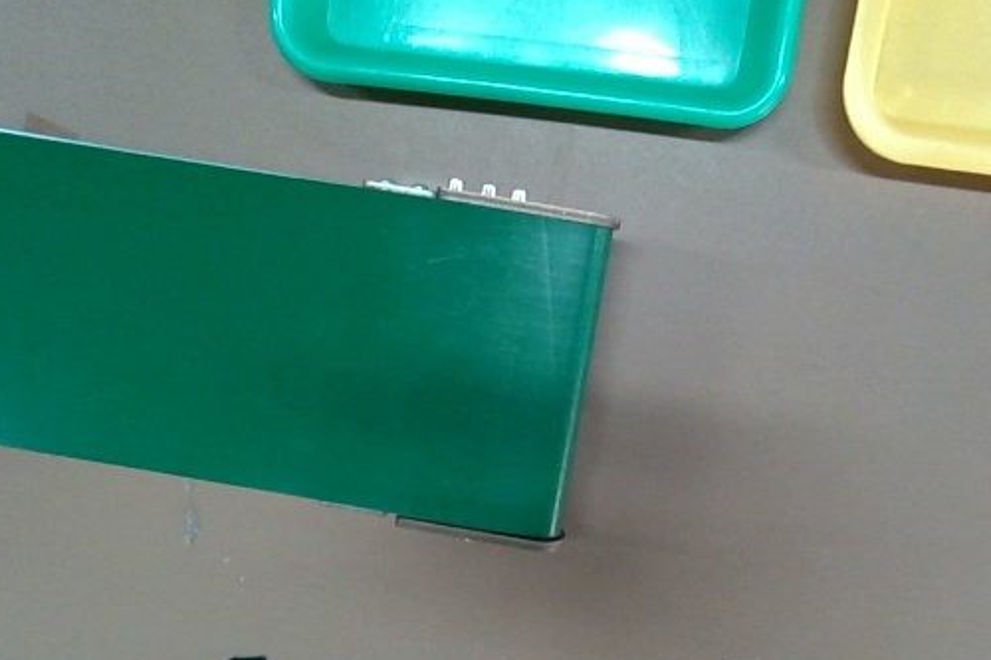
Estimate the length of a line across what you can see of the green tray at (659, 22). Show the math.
Physical size: about 25.0 cm
Edges: (274, 26), (797, 26)
Size in the image = 797 - 274 = 523 px
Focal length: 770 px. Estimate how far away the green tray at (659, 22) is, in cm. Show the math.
Distance = focal length * physical size / size in the image = 770 * 25.0 / 523 = 36.8 cm
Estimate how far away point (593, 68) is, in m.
0.39
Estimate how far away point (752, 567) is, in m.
0.44
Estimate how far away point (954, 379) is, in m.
0.41
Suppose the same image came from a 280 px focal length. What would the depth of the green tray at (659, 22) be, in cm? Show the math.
Distance = focal length * physical size / size in the image = 280 * 25.0 / 523 = 13.4 cm
